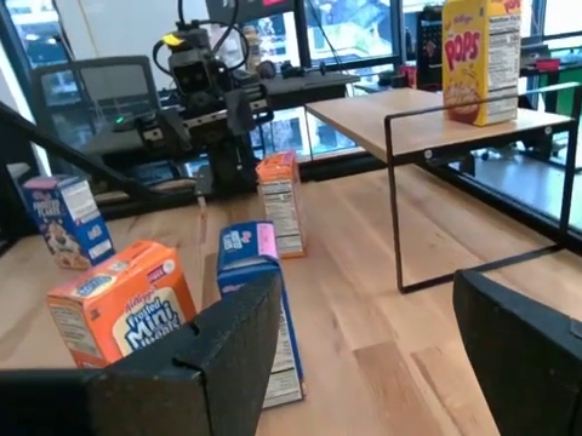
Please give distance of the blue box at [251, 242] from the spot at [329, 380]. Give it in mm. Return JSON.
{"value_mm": 133}
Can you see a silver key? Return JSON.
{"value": false}
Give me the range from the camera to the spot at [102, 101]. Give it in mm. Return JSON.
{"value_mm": 1674}
